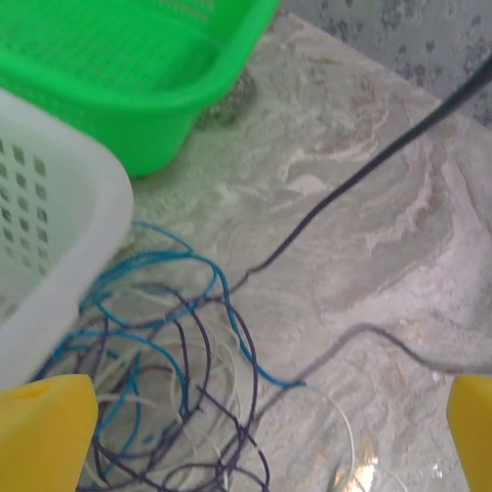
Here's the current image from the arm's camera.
Seen from the wrist camera, the white basket seen at column 33, row 199 is offset from the fingertips by 4.2 inches left.
Reaching the green basket seen at column 129, row 71 means the fingers travel 4.7 inches left, 2.4 inches up and 11.8 inches forward.
The gripper's vertical error to the white basket seen at column 33, row 199, expressed in its own frame, is 0.5 inches up.
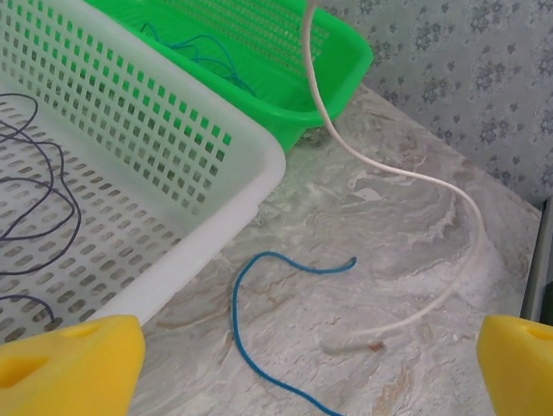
Seen from the wrist camera, the white basket seen at column 170, row 165 is offset from the fingertips by 4.3 inches left.
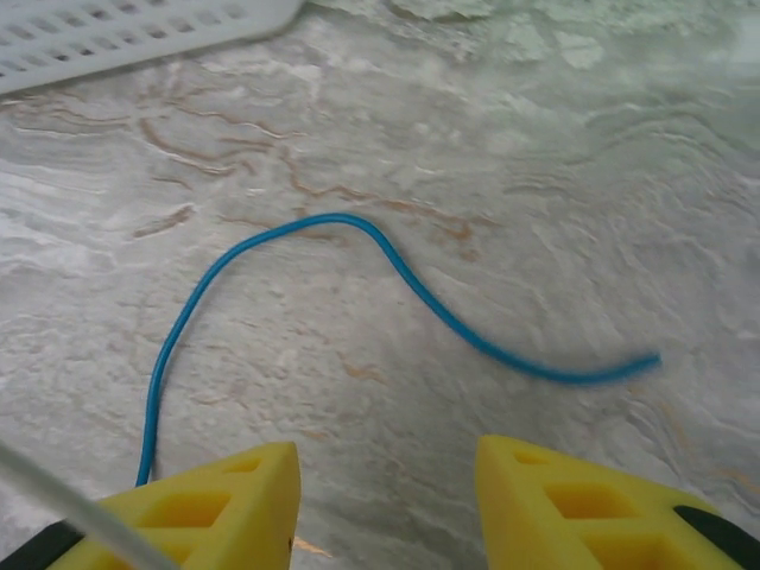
Seen from the wrist camera, the white basket seen at column 54, row 40 is offset from the fingertips by 4.5 inches left.
